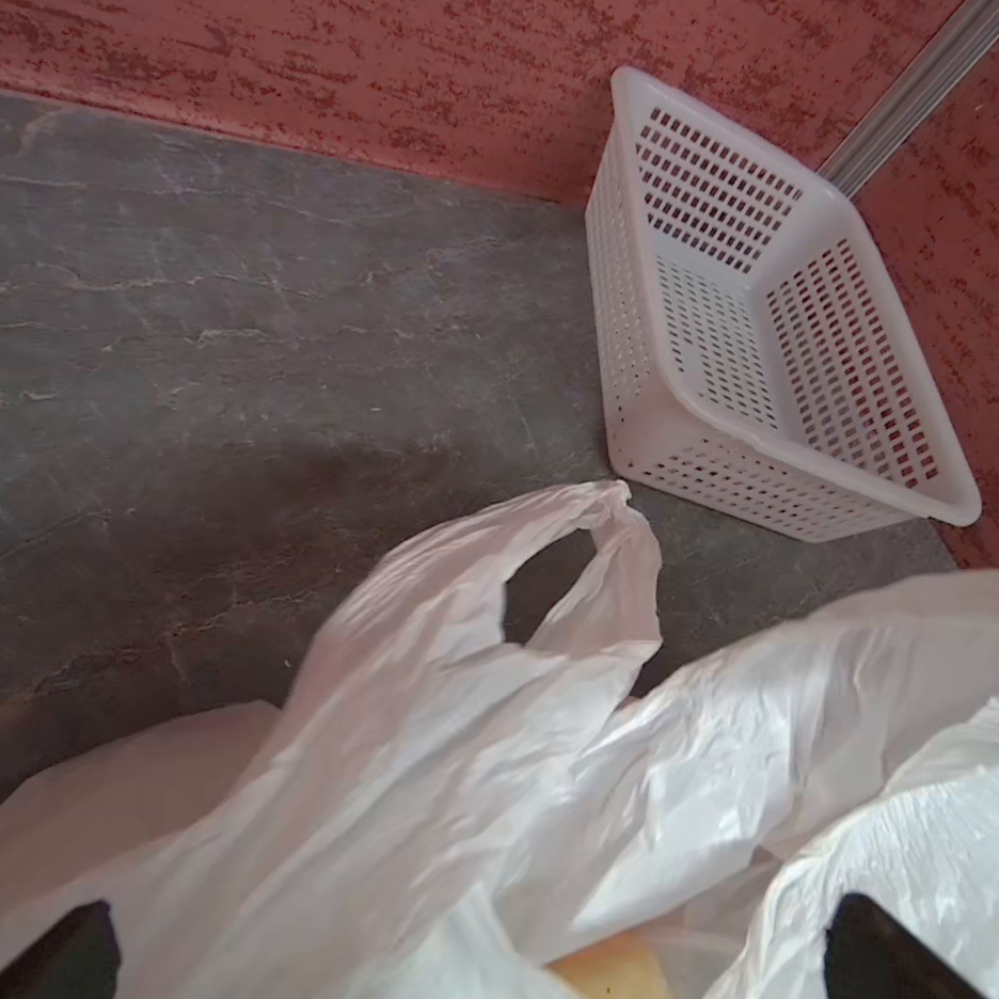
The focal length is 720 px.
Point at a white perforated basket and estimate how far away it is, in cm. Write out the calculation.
Location: (773, 402)
Endpoints: (756, 137), (801, 538)
Apparent size = √((801 - 756)² + (538 - 137)²) = 404 px
Real size ≈ 33.6 cm
Depth = focal length × real size / apparent size = 720 × 33.6 / 404 = 59.9 cm
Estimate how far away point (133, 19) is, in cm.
43.6
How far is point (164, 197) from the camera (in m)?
0.437
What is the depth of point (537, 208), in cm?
61.7
